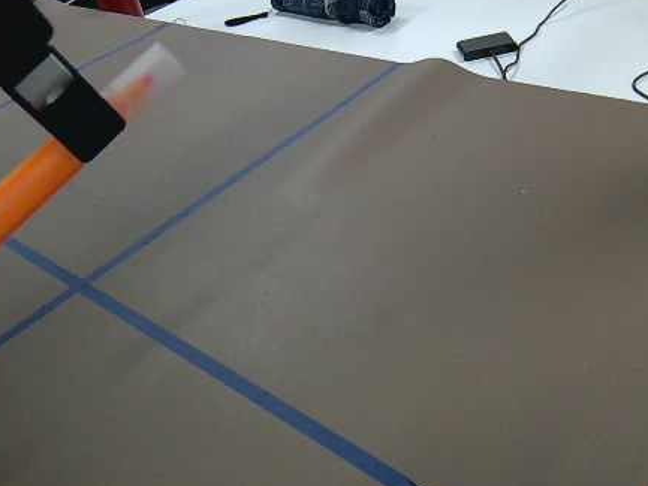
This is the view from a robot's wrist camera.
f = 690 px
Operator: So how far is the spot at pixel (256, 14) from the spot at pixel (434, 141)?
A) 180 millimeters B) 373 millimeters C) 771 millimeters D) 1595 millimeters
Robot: C
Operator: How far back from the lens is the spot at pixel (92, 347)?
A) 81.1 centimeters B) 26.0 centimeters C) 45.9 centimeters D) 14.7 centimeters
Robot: C
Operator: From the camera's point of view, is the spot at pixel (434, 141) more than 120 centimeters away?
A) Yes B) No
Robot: B
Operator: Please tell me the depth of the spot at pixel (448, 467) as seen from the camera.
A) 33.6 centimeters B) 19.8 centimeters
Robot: A
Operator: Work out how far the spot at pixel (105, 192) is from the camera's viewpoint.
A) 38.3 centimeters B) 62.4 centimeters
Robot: B
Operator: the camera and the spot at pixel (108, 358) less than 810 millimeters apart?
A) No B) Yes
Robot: B
